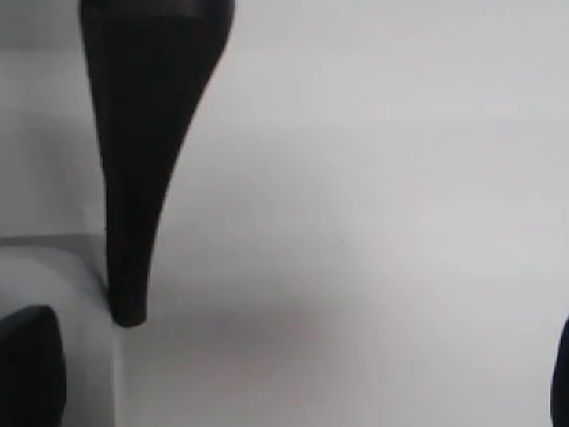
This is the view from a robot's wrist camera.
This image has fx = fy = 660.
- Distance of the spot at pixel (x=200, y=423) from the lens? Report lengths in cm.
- Roughly 16.2 cm from the viewpoint.
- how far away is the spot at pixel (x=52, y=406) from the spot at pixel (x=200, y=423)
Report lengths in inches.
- Best guess: 2.0 in.
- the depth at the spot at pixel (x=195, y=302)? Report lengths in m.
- Roughly 0.173 m from the viewpoint.
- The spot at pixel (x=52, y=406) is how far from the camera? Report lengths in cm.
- Its depth is about 11.8 cm.
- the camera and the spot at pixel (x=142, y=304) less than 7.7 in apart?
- yes
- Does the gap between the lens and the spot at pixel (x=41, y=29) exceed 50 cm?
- no
